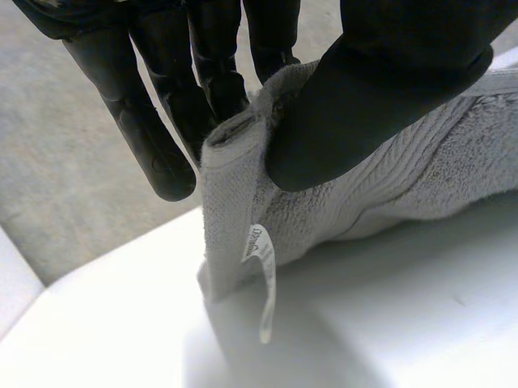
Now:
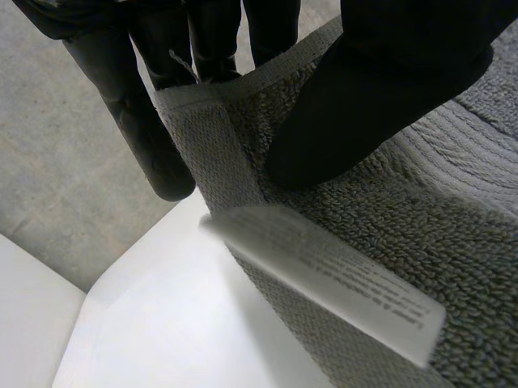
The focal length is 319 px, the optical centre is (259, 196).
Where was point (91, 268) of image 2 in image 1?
[58, 267]
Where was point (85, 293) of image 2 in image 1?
[44, 287]
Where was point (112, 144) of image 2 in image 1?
[109, 171]
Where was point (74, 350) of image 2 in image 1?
[19, 329]
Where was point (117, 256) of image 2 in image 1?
[83, 263]
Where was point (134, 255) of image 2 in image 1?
[98, 265]
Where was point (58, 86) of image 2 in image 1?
[83, 118]
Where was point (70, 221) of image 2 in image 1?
[54, 223]
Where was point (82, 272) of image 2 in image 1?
[48, 269]
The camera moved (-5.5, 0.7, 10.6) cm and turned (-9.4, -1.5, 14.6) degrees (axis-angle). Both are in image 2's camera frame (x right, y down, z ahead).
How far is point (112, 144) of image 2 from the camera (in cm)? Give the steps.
Match in image 1: (109, 171)
Lens distortion: small
With the camera's turn undone = (109, 171) rotated by (9.4, 1.5, -14.6) degrees = (109, 157)
Parallax in y = 157 - 144 = 13 px
Pixels from centre = 157 - 196 = -39 px
Depth = (focal length · move down - pixels from centre · move ahead) / parallax = (319 · 0.7 - (-39) · 10.6) / 13 = (223.3 - (-413.4)) / 13 = 636.7 / 13 = 49.0 cm
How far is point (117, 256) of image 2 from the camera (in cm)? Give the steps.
Match in image 1: (83, 263)
Lens distortion: small
With the camera's turn undone = (83, 263) rotated by (9.4, 1.5, -14.6) degrees = (114, 249)
Parallax in y = 249 - 256 = -7 px, too small to triangulate
Depth ≈ 52.3 cm
